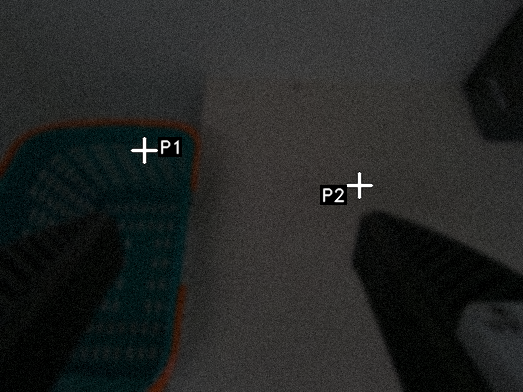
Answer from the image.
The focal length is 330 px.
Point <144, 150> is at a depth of 54.9 cm.
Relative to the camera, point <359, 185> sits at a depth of 50.7 cm.
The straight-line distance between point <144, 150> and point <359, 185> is 35.7 cm.
